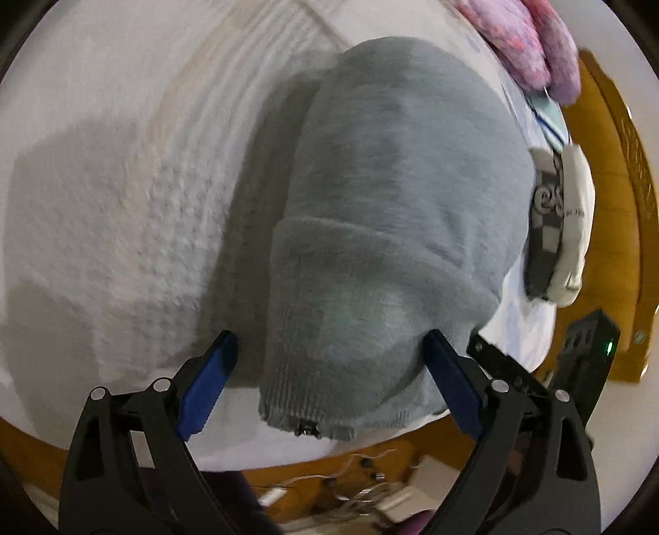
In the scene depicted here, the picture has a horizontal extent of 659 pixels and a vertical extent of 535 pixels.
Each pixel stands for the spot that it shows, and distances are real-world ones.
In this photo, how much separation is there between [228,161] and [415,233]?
0.091m

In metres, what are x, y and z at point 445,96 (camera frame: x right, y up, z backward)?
(0.056, 0.083, -0.093)

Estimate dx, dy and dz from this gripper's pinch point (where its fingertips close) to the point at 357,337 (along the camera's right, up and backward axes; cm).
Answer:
(1.0, 0.9, 4.4)

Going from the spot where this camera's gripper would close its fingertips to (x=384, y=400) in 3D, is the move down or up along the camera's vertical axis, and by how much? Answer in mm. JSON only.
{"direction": "down", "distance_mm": 23}

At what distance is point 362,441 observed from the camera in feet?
0.601

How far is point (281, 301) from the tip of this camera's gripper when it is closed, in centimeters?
4.8

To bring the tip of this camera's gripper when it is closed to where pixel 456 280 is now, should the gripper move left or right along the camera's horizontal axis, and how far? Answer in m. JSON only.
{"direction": "right", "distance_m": 0.053}

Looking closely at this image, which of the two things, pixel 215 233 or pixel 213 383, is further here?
pixel 215 233

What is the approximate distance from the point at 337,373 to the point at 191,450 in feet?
0.366

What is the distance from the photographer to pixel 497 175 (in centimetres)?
10.6

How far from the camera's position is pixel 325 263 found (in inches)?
3.41

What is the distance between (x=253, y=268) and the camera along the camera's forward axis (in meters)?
0.120

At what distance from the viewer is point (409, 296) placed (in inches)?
3.63

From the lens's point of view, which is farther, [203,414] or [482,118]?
[482,118]

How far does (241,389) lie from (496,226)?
16.3 cm

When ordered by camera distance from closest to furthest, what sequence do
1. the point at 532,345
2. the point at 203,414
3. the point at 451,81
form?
the point at 203,414 < the point at 451,81 < the point at 532,345

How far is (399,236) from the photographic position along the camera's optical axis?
0.283ft

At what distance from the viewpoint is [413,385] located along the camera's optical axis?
0.338 ft

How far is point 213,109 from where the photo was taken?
99 mm

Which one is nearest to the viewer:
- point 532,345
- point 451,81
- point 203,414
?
point 203,414

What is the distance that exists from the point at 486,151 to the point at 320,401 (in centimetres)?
14.1

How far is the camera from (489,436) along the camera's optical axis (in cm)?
4.4

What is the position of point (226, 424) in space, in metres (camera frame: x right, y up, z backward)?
(-0.061, -0.093, -0.117)

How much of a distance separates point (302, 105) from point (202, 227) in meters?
0.089

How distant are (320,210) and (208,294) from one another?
6.7 cm

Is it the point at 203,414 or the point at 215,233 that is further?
the point at 215,233

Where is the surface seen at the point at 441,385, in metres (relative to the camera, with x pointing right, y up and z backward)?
(0.045, -0.048, -0.086)
